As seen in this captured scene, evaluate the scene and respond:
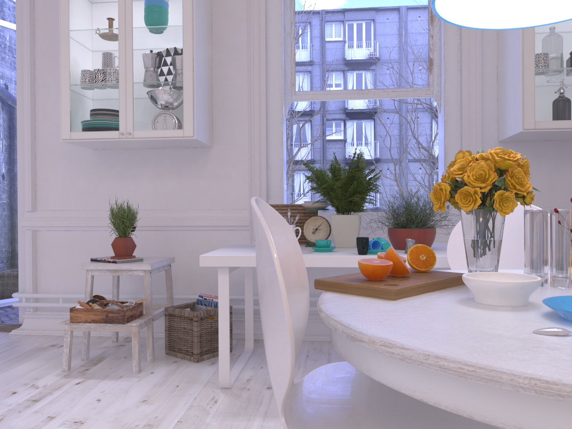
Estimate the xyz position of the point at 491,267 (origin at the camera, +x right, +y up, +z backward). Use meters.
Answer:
(0.51, -0.13, -1.23)

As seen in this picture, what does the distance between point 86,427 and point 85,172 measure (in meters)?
1.91

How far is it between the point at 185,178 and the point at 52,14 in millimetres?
1444

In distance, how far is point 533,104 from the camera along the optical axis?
8.71ft

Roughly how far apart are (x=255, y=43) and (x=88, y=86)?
106 cm

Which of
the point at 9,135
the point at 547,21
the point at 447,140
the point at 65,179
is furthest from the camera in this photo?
the point at 9,135

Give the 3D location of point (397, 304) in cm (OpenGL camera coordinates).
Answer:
(22, -18, -98)

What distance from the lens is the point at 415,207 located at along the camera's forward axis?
2448 mm

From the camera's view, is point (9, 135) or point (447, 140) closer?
point (447, 140)

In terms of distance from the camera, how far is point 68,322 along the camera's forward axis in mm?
2539

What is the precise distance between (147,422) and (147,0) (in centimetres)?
227

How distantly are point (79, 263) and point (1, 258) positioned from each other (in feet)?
4.31

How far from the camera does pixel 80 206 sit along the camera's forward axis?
3.33 meters

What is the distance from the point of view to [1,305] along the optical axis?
13.8 feet

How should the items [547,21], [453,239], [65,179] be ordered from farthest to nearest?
[65,179] → [453,239] → [547,21]

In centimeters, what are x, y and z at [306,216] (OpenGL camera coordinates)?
(12, -1, -287)

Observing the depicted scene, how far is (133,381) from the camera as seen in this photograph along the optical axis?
2387 mm

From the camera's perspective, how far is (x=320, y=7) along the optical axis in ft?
10.9

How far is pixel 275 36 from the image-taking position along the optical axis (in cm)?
323

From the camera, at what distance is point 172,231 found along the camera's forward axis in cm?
327

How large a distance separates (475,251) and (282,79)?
227 cm

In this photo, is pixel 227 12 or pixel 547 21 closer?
pixel 547 21

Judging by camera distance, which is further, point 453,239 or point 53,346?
point 53,346
